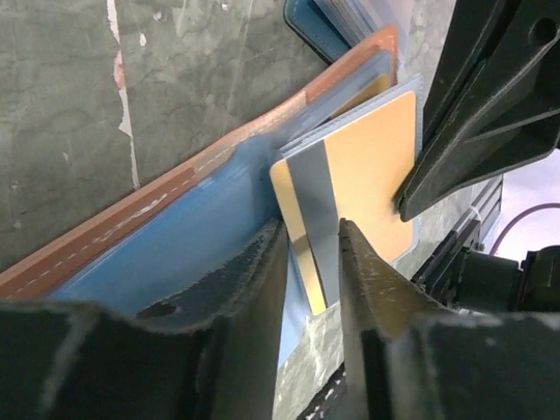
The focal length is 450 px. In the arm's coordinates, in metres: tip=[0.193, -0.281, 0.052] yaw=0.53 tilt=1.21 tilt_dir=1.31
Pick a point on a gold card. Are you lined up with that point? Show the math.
Gold card: at (372, 161)
Where the gripper would land, going straight down: (309, 225)
Offset right in the picture ≈ 0.017 m
Offset up in the picture ≈ 0.021 m
Picture right, in the arm's axes = (cos(yaw), sin(yaw)) = (cos(0.53), sin(0.53)) = (0.863, 0.506)
Picture up, in the arm's axes = (-sin(yaw), cos(yaw)) = (-0.506, 0.863)
Move = offset right × picture right + offset up × picture up = 0.017 × (0.863, 0.506) + 0.021 × (-0.506, 0.863) = (0.004, 0.027) m
Target = tip + move = (0.193, -0.281) + (0.004, 0.027) = (0.197, -0.254) m
Distance to move = √(0.004² + 0.027²) = 0.027 m
Lined up (within 0.02 m)? 0.027 ≥ 0.02, so no
